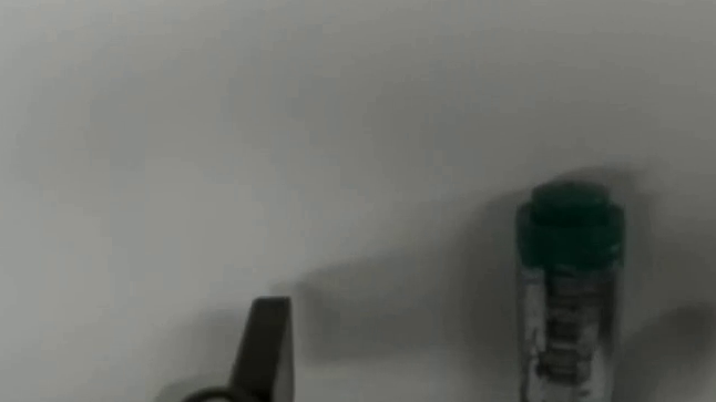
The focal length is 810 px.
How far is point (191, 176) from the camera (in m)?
0.159
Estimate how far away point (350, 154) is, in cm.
15.7
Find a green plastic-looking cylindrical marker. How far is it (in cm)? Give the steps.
Position in the image: (572, 215)
Edge pixels: (521, 341), (614, 341)
Size in pixels = 614 - 521 = 93 px
Real size: about 1.7 cm
Depth = focal length * real size / size in pixels = 810 * 1.7 / 93 = 14.8 cm
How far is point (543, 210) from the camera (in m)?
0.146
